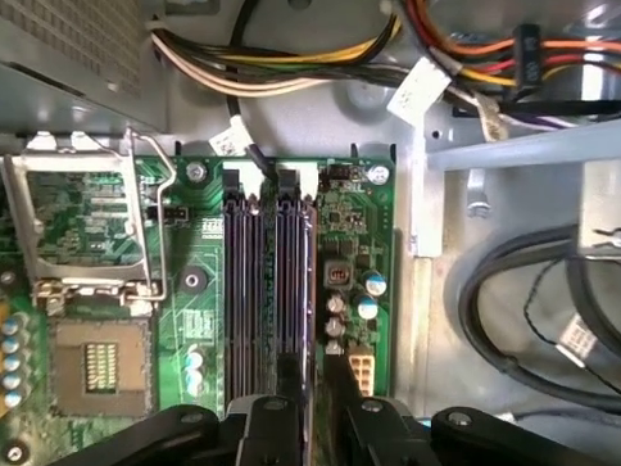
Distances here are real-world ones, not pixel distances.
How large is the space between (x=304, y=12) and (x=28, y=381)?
19.0 cm

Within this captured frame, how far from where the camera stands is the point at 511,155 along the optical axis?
13.4 centimetres

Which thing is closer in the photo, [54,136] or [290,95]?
[54,136]

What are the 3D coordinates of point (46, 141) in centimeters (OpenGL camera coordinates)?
(-8.9, 3.1, -16.5)

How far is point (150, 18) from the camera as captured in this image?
0.178 metres

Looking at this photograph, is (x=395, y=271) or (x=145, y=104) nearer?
(x=145, y=104)

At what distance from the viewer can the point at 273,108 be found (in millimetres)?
207

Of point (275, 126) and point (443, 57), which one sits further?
point (275, 126)

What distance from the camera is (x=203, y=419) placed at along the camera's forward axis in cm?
10.7

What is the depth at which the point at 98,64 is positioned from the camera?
124 millimetres

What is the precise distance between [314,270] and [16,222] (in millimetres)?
111

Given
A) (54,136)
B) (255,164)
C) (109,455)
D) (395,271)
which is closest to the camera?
(109,455)

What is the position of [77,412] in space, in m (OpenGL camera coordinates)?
(-0.096, -0.074, -0.203)

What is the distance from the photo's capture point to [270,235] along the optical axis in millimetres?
199

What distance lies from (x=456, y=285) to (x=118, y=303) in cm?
14.3

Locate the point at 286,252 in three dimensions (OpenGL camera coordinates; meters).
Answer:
(-0.009, -0.007, -0.197)

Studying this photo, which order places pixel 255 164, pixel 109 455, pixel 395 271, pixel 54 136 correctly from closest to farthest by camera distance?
pixel 109 455
pixel 54 136
pixel 255 164
pixel 395 271

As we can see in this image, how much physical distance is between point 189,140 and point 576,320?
0.185 meters

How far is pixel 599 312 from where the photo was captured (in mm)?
197

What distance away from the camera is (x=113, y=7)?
13.8 centimetres

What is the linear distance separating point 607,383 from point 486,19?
0.538 ft

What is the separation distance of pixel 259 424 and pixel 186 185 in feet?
0.378

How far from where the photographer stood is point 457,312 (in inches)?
8.94
